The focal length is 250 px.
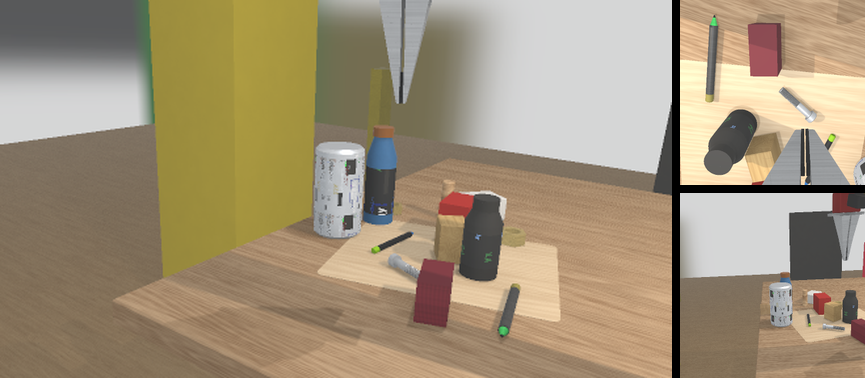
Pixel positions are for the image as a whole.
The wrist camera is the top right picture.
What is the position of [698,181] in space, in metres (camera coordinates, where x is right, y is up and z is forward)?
(-0.112, -0.135, 0.400)

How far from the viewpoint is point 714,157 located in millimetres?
269

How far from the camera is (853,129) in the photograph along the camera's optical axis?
337 millimetres

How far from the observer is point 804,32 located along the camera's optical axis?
0.306 metres

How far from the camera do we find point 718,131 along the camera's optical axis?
293 millimetres

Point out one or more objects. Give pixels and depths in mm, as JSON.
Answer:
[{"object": "block", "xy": [765, 49], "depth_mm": 277}, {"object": "bolt", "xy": [799, 105], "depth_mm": 325}, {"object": "bottle", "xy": [730, 141], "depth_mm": 282}, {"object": "pen", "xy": [711, 60], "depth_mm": 325}]

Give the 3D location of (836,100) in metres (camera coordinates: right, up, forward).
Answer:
(0.087, -0.011, 0.328)

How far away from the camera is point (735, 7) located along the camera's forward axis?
1.015ft

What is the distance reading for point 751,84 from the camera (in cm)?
33.8

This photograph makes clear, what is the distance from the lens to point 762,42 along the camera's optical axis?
275mm

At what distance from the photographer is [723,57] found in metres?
0.332
